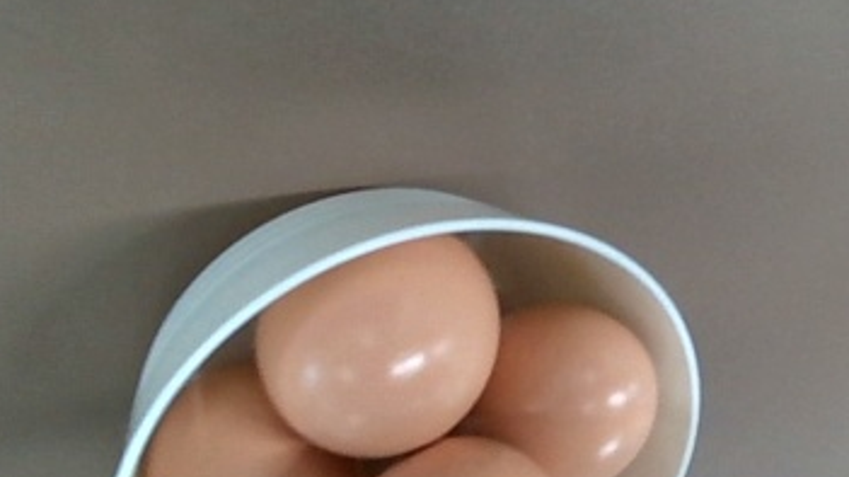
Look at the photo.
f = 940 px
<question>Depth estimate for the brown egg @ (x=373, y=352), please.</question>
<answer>0.152 meters</answer>
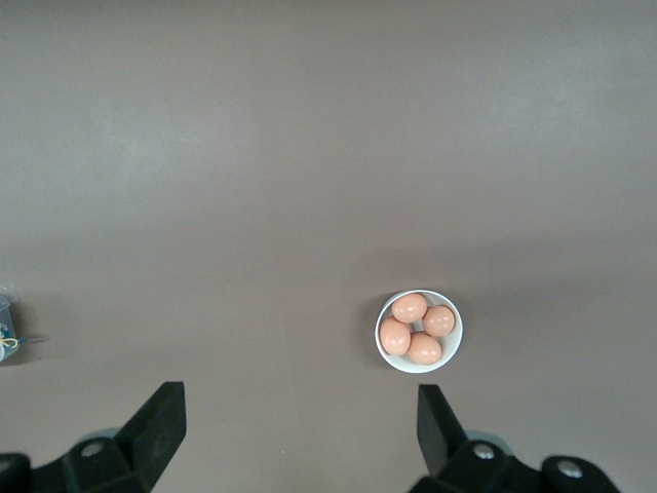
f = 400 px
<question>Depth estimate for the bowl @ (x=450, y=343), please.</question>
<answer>0.542 meters</answer>
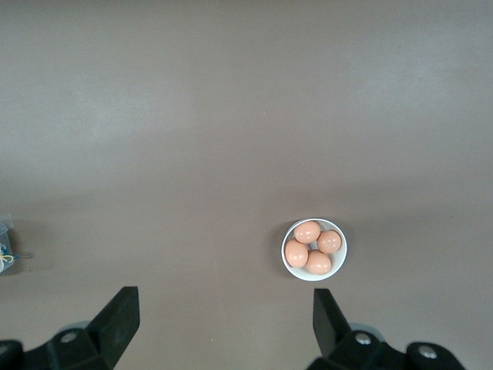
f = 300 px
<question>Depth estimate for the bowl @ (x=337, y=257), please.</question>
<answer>0.542 meters</answer>
